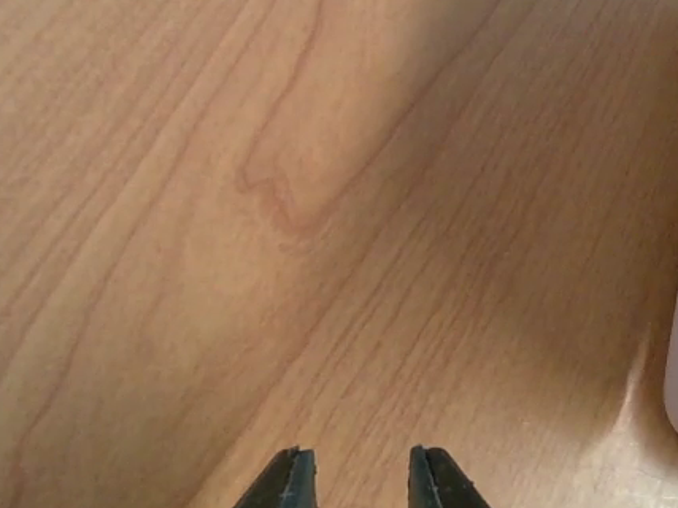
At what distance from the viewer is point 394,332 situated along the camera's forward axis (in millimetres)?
143

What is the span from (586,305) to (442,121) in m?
0.059

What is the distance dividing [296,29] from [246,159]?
0.039 meters

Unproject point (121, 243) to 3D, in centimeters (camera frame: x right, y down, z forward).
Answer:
(-4.7, -0.2, 13.6)

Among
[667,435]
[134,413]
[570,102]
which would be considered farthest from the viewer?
[570,102]

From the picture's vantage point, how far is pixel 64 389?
126 millimetres

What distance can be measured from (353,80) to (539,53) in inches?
2.20

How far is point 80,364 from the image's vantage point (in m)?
0.128

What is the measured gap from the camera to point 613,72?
17.7 centimetres

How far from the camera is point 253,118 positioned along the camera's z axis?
0.151m

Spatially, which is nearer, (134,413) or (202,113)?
(134,413)

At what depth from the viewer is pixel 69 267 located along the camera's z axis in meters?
0.133

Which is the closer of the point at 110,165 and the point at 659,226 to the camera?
the point at 110,165

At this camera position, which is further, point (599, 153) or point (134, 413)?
point (599, 153)

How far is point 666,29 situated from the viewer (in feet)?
0.609

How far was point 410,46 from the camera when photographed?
16.5 centimetres

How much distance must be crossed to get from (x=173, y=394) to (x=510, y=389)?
0.076 meters

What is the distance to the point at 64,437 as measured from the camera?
12.4 cm

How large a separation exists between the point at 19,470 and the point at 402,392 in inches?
3.11

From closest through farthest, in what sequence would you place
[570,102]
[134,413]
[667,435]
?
[134,413]
[667,435]
[570,102]

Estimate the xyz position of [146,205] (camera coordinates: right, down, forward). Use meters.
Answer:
(-0.043, -0.011, 0.140)

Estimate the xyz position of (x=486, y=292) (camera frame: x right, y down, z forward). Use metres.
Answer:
(0.036, 0.009, 0.150)

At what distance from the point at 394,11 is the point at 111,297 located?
4.09 inches
